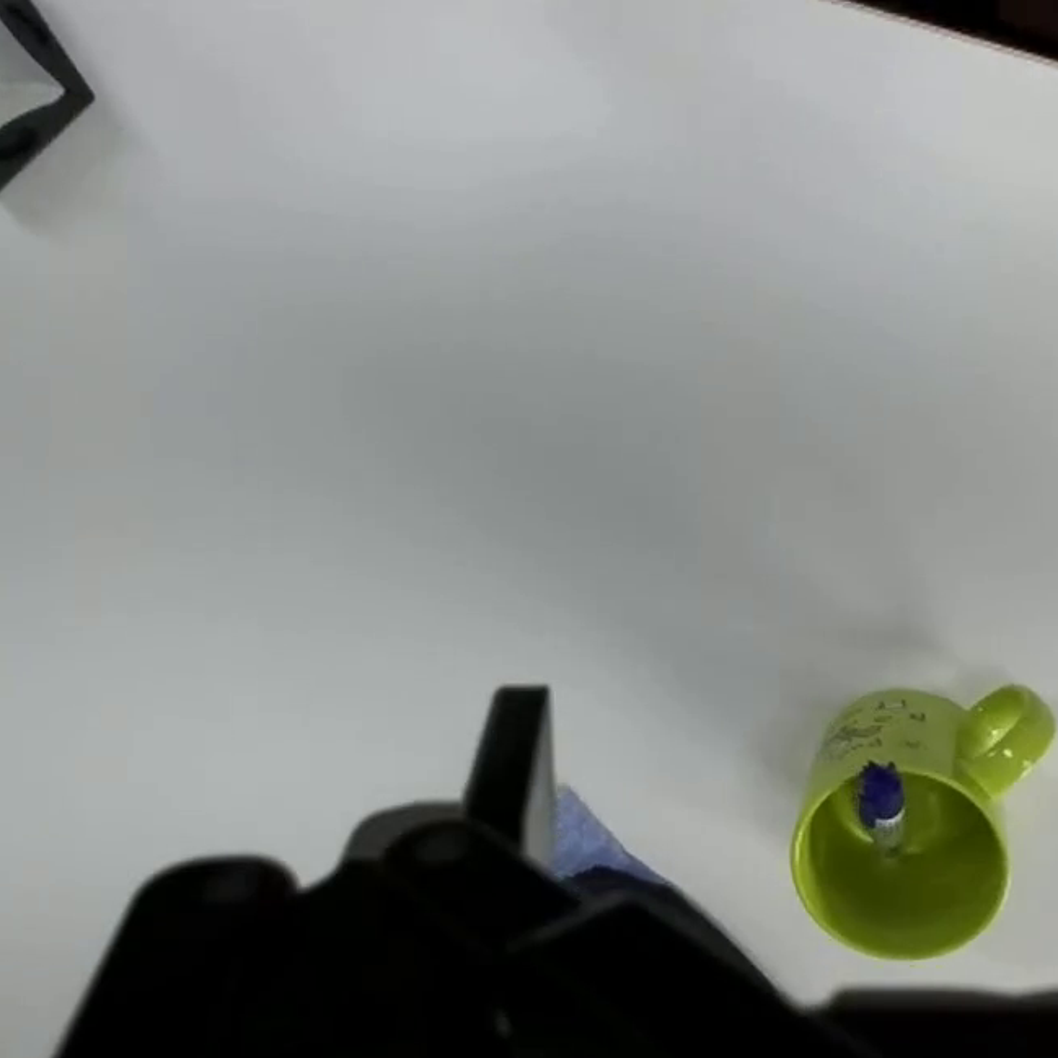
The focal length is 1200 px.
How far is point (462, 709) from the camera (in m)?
0.62
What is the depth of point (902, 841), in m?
0.56
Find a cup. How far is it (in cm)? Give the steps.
Location: (905, 899)
Endpoints: (870, 954), (948, 700)
Span in the image = √((948 − 870)² + (954 − 700)²) = 266 px
Actual span ≈ 11.8 cm
Depth = focal length × actual span ÷ span in the image = 1200 × 11.8 ÷ 266 = 53.2 cm
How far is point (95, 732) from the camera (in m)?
0.68
